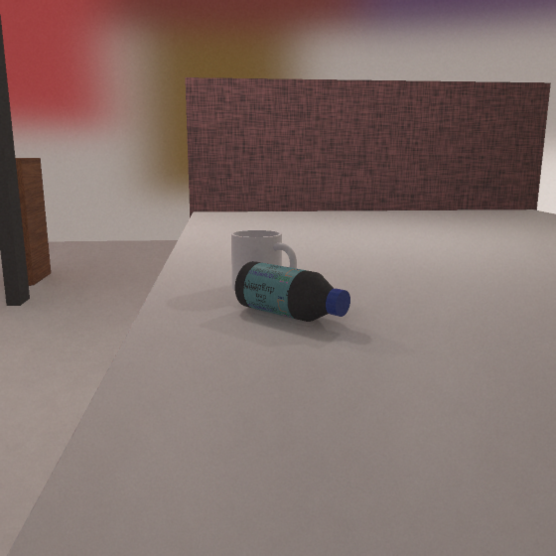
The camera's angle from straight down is 77°.
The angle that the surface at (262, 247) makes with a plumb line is 0°.
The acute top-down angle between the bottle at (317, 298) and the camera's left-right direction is 40°.
